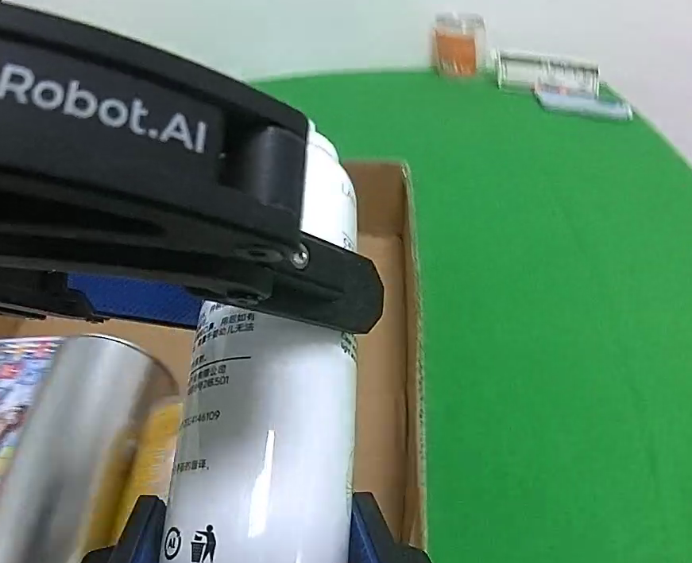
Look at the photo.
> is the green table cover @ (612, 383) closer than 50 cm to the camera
yes
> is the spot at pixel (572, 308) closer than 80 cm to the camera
yes
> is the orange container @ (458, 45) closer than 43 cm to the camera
no
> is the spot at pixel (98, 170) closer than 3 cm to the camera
no
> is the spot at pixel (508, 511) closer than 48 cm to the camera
yes
